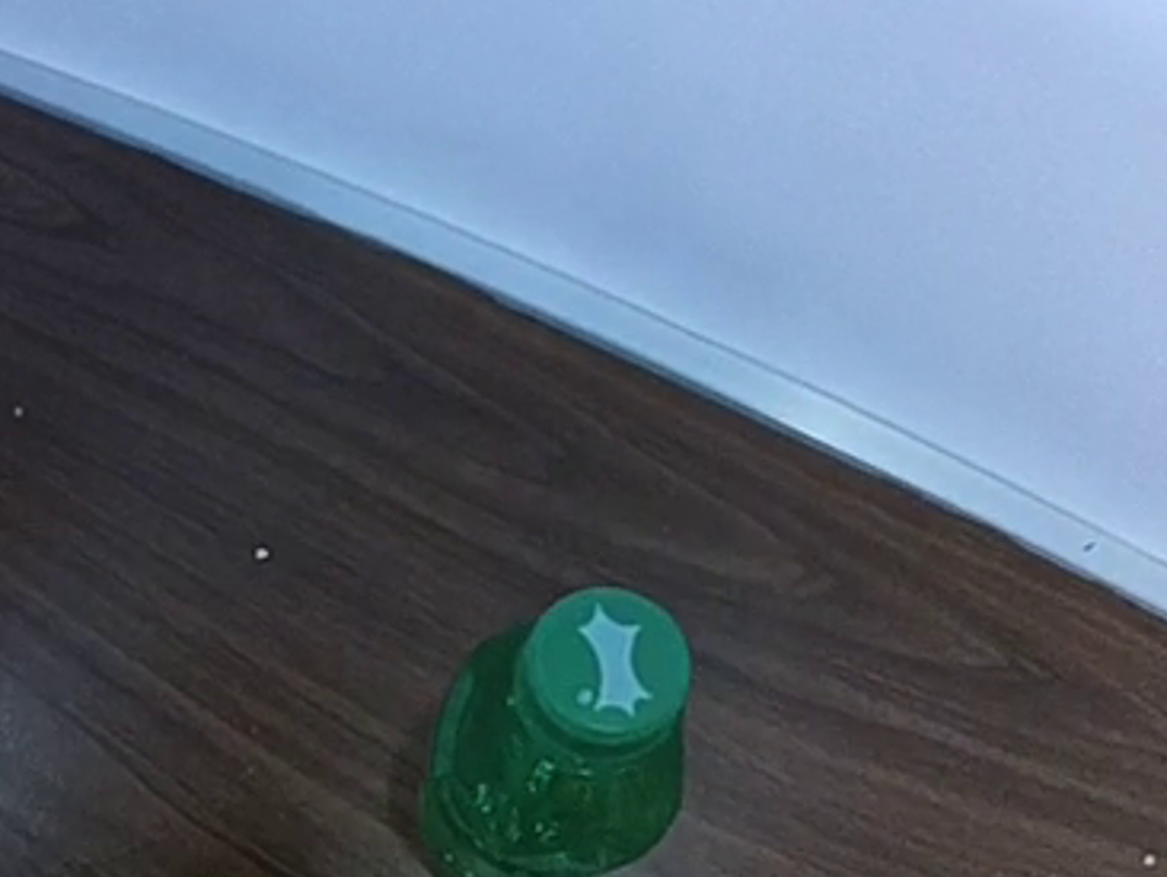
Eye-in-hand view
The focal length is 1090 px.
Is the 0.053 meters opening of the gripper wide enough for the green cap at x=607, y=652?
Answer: yes
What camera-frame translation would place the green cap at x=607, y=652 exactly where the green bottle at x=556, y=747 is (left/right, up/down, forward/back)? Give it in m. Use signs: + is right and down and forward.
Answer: -0.008, 0.018, 0.002
